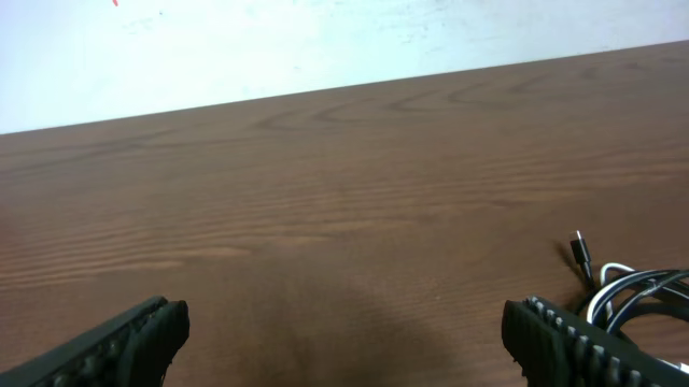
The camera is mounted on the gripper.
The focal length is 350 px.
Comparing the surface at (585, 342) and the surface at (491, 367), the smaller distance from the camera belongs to the surface at (585, 342).
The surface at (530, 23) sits 601 mm from the camera.
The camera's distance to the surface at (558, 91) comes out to 540 mm.
